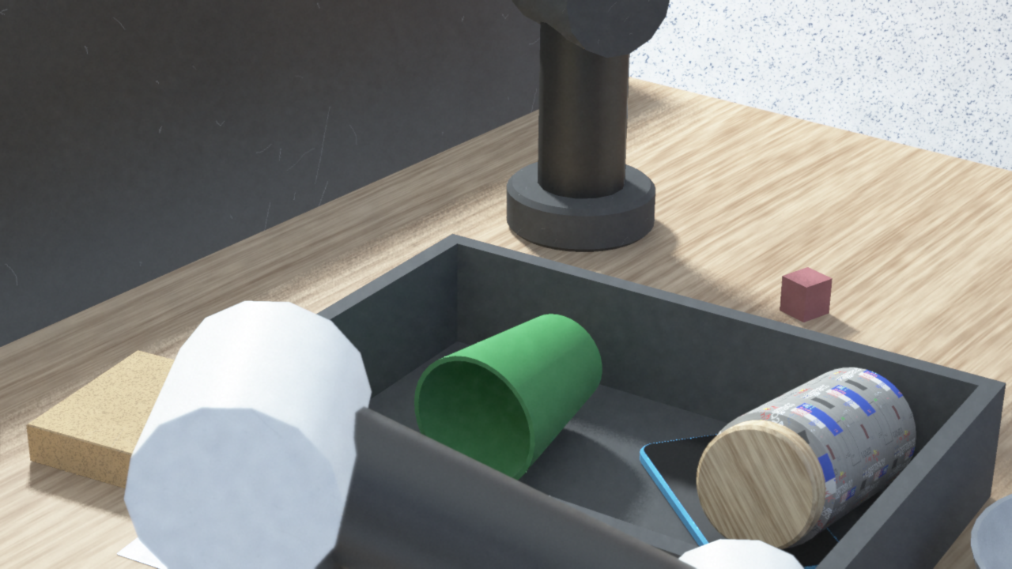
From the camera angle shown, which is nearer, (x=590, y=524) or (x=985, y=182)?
(x=590, y=524)

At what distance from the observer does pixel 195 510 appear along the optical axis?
1.582 ft

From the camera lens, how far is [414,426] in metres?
1.18

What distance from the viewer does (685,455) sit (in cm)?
112.9

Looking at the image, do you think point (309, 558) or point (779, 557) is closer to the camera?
point (309, 558)

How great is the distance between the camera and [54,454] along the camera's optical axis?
112.6 centimetres

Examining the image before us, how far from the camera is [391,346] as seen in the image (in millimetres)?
1212

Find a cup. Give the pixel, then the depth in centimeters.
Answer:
(490, 410), 115.5 centimeters

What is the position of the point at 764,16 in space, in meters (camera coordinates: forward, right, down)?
(3.390, 0.461, -0.478)

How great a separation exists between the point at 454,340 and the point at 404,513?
768mm

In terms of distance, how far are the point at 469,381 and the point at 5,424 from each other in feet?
0.96

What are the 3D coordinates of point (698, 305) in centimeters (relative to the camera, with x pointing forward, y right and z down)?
(116.9, 11.8, 1.3)

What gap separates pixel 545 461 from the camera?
3.733 feet

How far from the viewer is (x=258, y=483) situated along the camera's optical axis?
0.48 metres

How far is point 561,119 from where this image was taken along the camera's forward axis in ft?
4.62

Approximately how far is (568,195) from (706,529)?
1.413 feet

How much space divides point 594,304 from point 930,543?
0.28 meters
